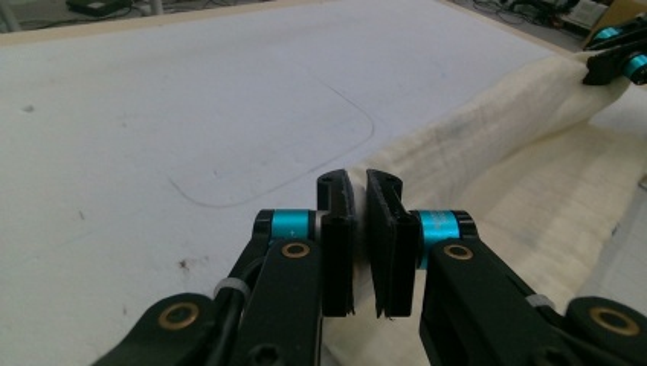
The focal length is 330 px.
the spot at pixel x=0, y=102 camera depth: 20.3 cm
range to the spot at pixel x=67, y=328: 12.3 cm
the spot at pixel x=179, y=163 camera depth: 18.9 cm
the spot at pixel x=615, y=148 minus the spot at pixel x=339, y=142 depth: 4.8 cm
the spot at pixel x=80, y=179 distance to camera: 17.1 cm
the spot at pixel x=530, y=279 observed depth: 16.8 cm
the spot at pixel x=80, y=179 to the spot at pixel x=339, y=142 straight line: 14.9 cm
